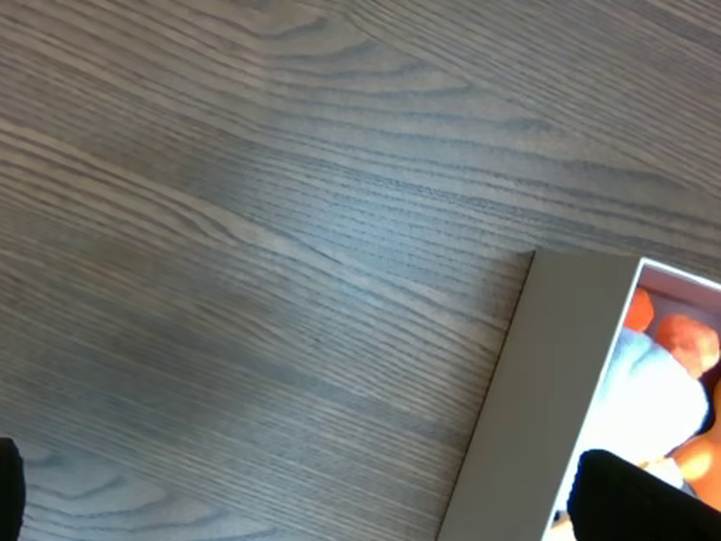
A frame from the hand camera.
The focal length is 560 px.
<question>What depth would a depth sensor at the camera report for point x=109, y=165 (m)?</question>
<answer>Depth: 0.295 m.</answer>
<question>Checking: how far is point x=296, y=417 from my camera right now (m)?</question>
<answer>Roughly 0.326 m from the viewpoint.</answer>
<question>Point x=137, y=165 closer than 0.2 m to the lens? Write 1 for yes and 0 for no.</question>
<answer>0</answer>
<question>What depth would a depth sensor at the camera report for point x=382, y=514 (m)?</question>
<answer>I'd say 0.340 m.</answer>
<question>Point x=108, y=394 or point x=692, y=108: which one is nearer the camera?</question>
<answer>The closer one is point x=108, y=394.</answer>
<question>Estimate depth: point x=566, y=80. Use m.</question>
<answer>Looks like 0.349 m.</answer>
